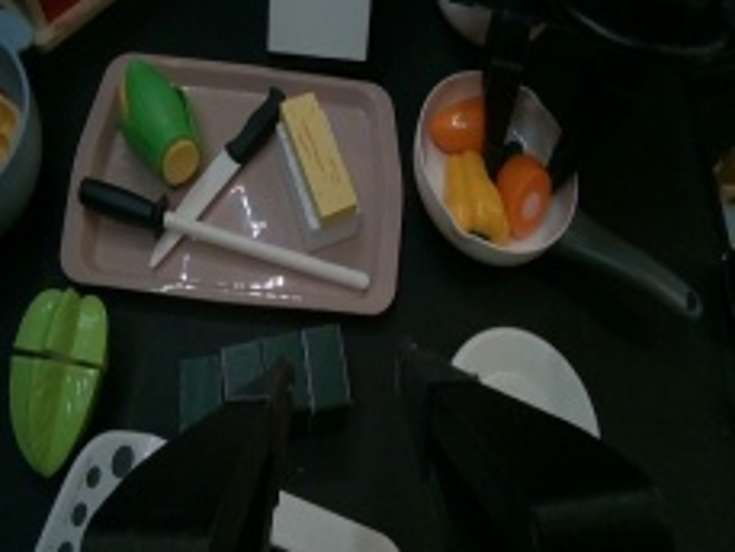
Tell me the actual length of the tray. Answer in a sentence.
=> Lengthwise, the tray comes in at around 21.4 centimetres.
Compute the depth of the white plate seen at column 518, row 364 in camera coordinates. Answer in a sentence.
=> The white plate seen at column 518, row 364 has a depth from the camera of 31.2 centimetres.
